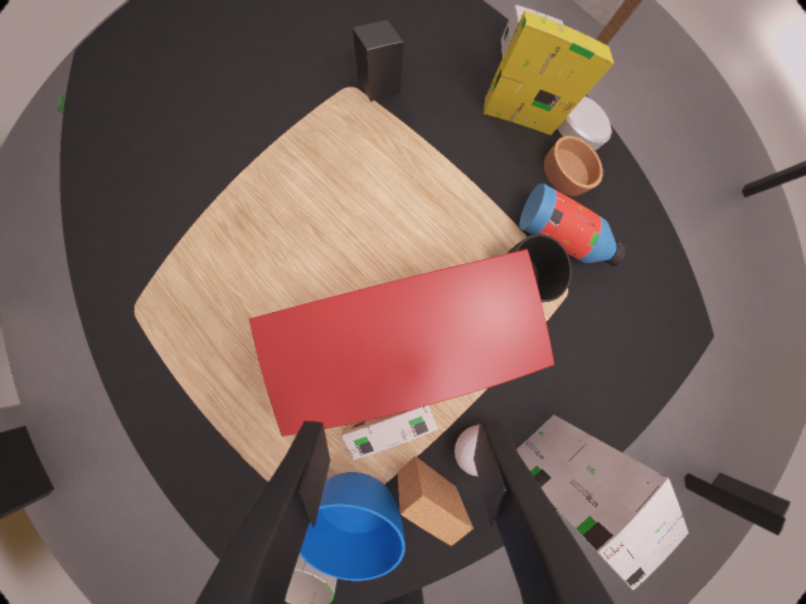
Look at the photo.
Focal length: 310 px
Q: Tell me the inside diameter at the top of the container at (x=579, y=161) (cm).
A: 6.5 centimetres
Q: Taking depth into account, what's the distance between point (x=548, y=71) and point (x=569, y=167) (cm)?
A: 13.8 centimetres
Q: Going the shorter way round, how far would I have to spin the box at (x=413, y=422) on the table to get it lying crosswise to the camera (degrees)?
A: 22 degrees
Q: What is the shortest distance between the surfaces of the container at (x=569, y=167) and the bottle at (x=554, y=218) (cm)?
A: 2.6 centimetres
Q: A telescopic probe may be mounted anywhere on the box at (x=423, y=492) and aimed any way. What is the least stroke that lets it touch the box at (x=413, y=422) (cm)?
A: 2.9 centimetres
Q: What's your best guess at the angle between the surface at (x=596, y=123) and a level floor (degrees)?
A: 0 degrees
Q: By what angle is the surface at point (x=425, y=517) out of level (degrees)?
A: 0 degrees
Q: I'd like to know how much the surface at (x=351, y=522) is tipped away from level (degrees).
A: 0 degrees
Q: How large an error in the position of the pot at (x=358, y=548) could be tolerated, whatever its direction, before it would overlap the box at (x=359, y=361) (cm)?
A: 8.4 centimetres
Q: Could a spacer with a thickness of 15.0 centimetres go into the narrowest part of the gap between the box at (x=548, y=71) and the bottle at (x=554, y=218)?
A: nope
